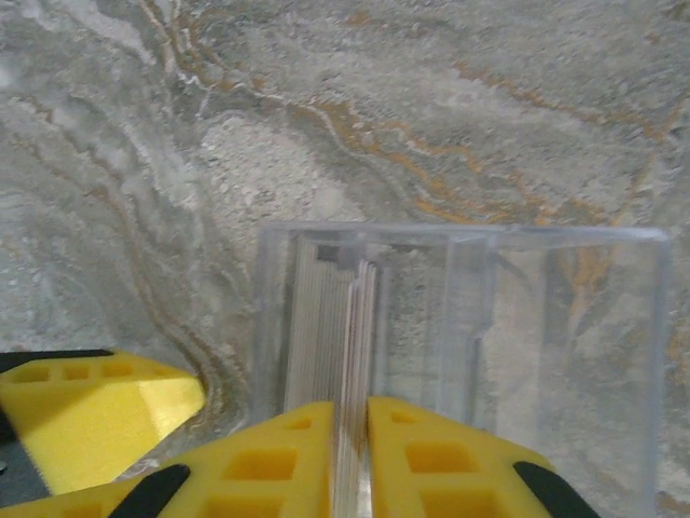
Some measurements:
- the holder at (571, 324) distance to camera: 14.5 cm.
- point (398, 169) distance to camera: 16.2 cm.
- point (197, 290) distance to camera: 18.3 cm.
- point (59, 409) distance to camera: 13.7 cm.
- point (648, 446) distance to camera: 13.8 cm.
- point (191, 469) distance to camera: 6.4 cm.
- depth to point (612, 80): 14.4 cm.
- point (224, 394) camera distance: 17.9 cm.
